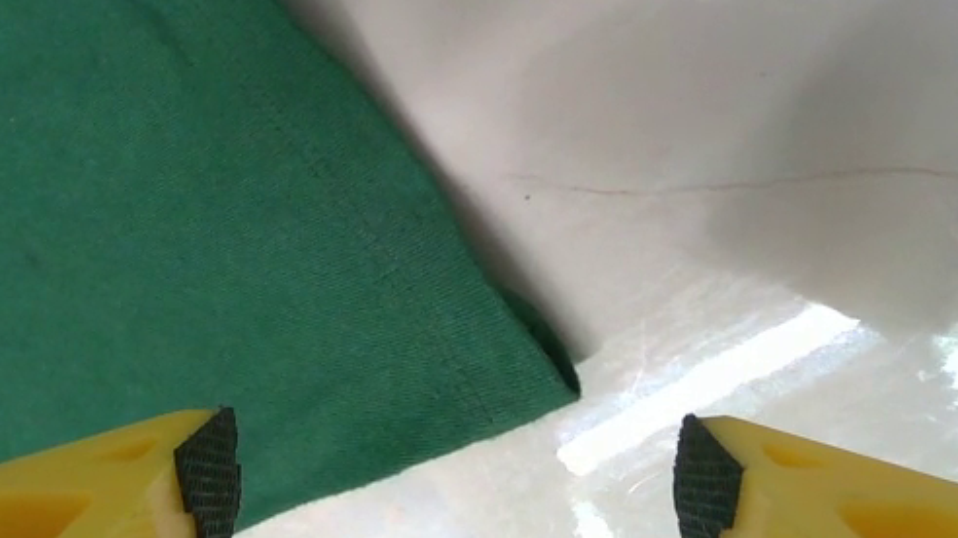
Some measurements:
From the gripper's perspective, how far above or below its aim is the shirt near <63, 98>? In cm, please.

up: 1.4

How far in front of the end effector tip, along its axis, is the shirt near <63, 98>? In cm, please.

8.2

Does the shirt near <63, 98> lie left or right of the jaws?

left

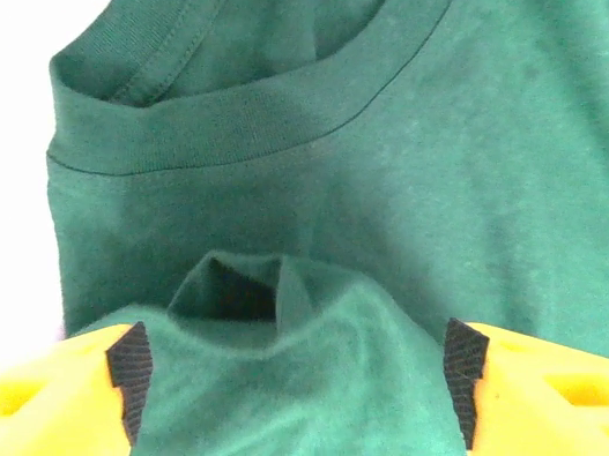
From the gripper's perspective, how far above or below its aim is the ribbed collar near <265, 114>? In cm, please.

up: 2.1

How far in front of the end effector tip, along its axis, is the ribbed collar near <265, 114>? In cm, please.

9.0

Does the ribbed collar near <265, 114> lie left or right of the jaws?

left

